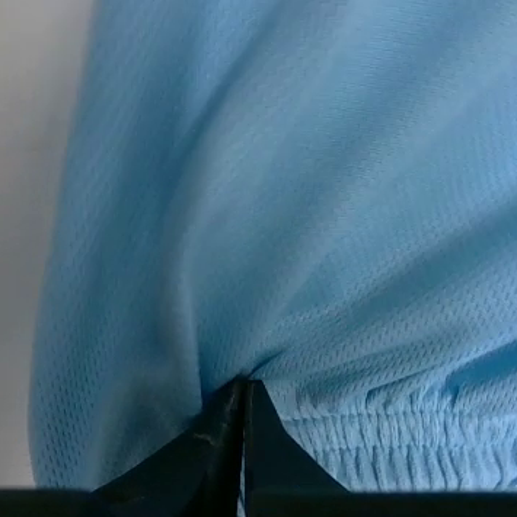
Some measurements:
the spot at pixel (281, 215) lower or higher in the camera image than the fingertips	Higher.
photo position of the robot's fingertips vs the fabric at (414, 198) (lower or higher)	Lower.
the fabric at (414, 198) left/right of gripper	Right.
